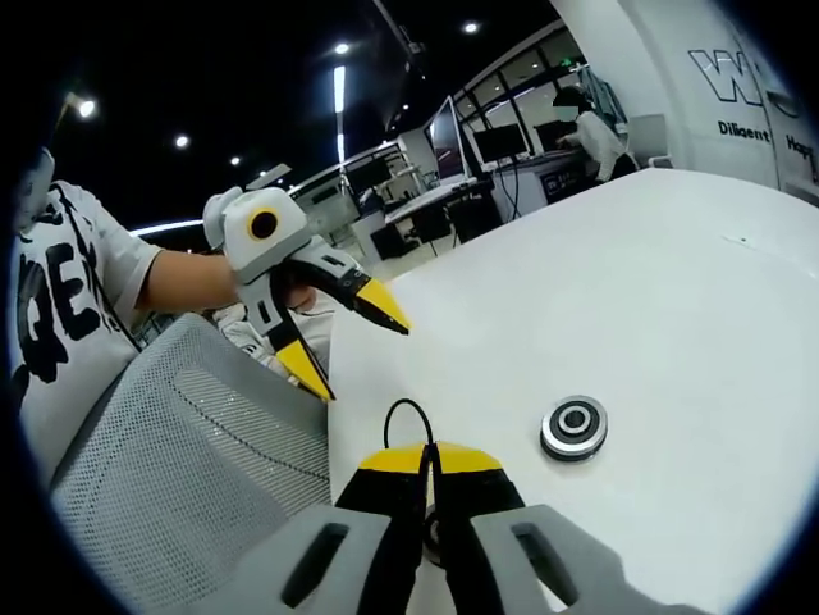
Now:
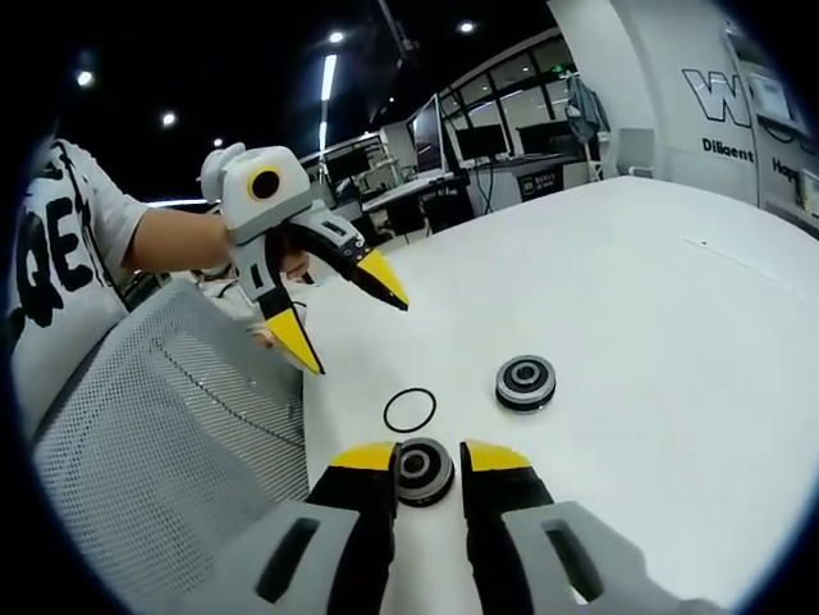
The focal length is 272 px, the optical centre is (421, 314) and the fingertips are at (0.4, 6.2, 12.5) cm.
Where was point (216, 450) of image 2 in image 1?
[238, 487]
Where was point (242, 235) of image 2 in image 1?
[247, 274]
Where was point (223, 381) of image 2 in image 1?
[241, 416]
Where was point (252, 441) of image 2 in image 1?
[275, 476]
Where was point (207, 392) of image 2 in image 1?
[225, 429]
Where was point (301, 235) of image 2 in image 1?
[303, 270]
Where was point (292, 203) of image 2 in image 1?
[291, 240]
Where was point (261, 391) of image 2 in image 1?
[281, 424]
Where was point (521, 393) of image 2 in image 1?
[571, 445]
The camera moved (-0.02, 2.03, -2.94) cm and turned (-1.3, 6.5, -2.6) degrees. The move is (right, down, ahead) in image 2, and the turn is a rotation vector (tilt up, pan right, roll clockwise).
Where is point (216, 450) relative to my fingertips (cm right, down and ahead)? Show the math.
In image 1: (238, 487)
Lens distortion: too large to triangulate
Depth by eye ≈ 14.7 cm
Right of the camera ≈ -16.0 cm
Down from the camera ≈ 10.6 cm
Offset = (right, down, depth) - fingertips = (-16.0, 10.6, 14.7) - (0.4, 6.2, 12.5) = (-16.4, 4.4, 2.2) cm
Between the fingers? no
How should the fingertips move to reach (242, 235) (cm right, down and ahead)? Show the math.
In image 1: (247, 274)
Lens distortion: too large to triangulate
Depth by eye ≈ 17.2 cm
Right of the camera ≈ -14.0 cm
Down from the camera ≈ -6.2 cm
Offset = (right, down, depth) - fingertips = (-14.0, -6.2, 17.2) - (0.4, 6.2, 12.5) = (-14.4, -12.4, 4.7) cm
Between the fingers? no
